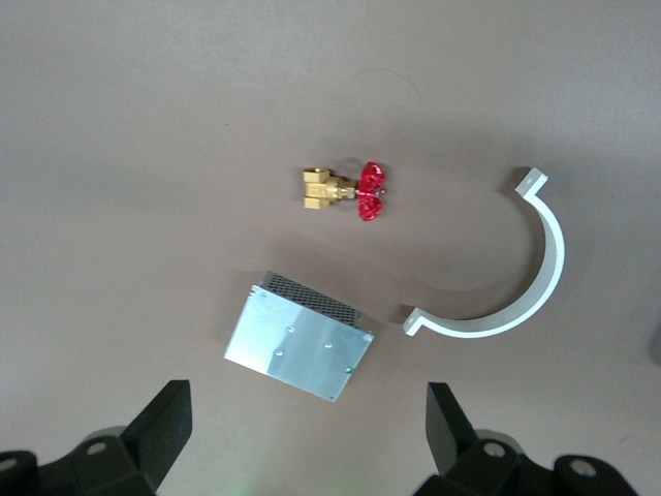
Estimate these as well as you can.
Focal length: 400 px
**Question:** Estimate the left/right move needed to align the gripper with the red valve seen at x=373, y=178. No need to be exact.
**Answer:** 43 millimeters right

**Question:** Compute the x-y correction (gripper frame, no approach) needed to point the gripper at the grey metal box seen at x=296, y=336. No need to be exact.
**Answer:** 28 millimeters left, then 44 millimeters down

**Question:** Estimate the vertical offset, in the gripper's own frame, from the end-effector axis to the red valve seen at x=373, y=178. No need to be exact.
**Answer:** 109 millimeters up

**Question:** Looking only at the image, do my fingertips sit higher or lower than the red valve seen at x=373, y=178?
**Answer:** lower

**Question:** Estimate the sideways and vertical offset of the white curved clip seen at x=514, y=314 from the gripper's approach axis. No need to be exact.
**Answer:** 192 millimeters right, then 21 millimeters down

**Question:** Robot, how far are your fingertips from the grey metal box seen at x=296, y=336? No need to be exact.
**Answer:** 244 millimeters

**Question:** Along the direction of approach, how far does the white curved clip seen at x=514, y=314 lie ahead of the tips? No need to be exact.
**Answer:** 236 millimeters

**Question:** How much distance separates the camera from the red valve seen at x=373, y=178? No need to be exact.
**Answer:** 340 millimeters

